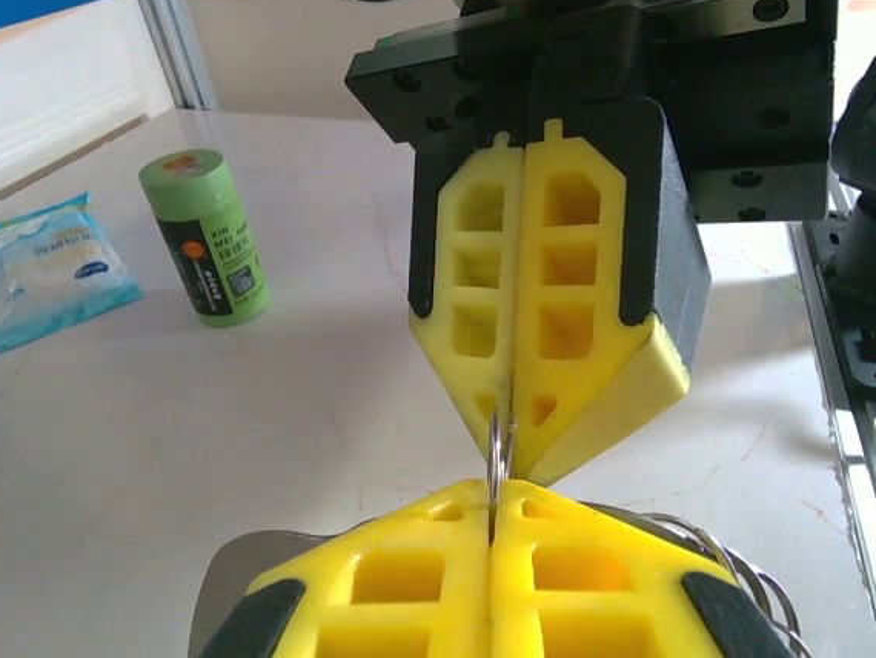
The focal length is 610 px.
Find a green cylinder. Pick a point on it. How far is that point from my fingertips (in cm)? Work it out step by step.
Where the fingertips would meet: pixel (493, 513), depth ≈ 9.4 cm
Green cylinder: pixel (186, 185), depth ≈ 34.3 cm
Ahead = object depth - fingertip depth = 34.3 - 9.4 = 24.9 cm
Right of the fingertips ≈ -17.1 cm
Down from the fingertips ≈ -9.4 cm
Distance = sqrt(ahead^2 + right^2 + down^2) = sqrt(24.9^2 + (-17.1)^2 + (-9.4)^2) = 31.6 cm
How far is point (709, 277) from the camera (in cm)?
14.1
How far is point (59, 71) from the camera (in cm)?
65.1
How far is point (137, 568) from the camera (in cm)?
26.9
